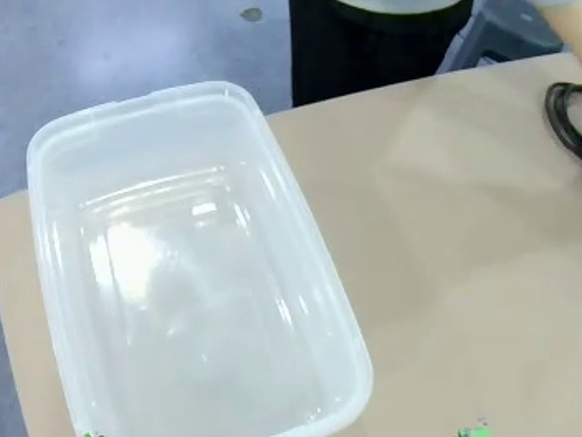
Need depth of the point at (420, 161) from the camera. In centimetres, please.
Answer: 66.7 centimeters.
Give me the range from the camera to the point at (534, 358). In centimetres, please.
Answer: 54.4 centimeters.
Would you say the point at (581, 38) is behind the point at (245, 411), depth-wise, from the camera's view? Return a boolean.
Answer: True
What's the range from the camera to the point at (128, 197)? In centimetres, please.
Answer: 59.2 centimeters.
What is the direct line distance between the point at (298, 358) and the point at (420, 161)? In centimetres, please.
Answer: 27.6 centimeters.
